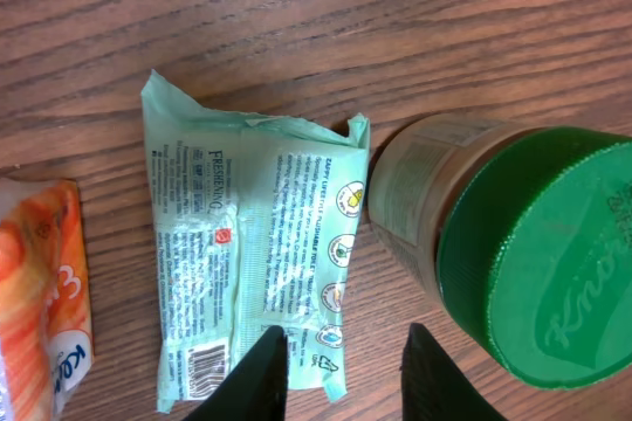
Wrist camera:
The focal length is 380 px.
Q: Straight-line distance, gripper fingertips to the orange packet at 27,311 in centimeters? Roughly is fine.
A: 8 cm
